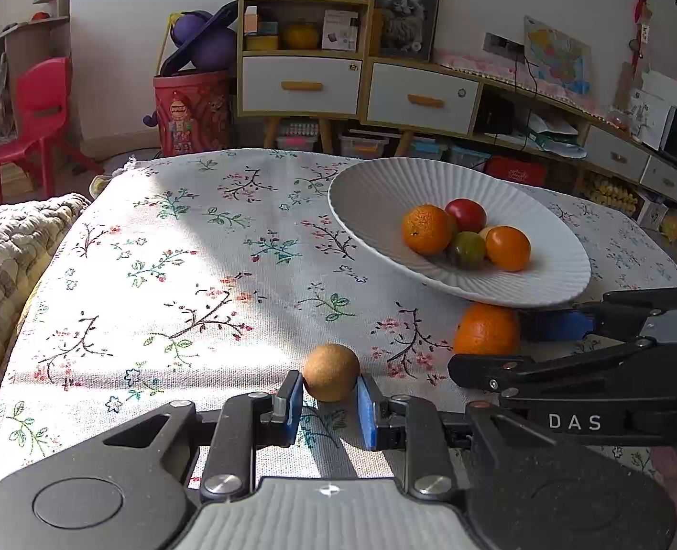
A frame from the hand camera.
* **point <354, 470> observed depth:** 5.5 inches.
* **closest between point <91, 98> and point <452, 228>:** Point <452, 228>.
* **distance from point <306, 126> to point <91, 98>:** 37.7 inches.
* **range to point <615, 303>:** 6.3 inches.
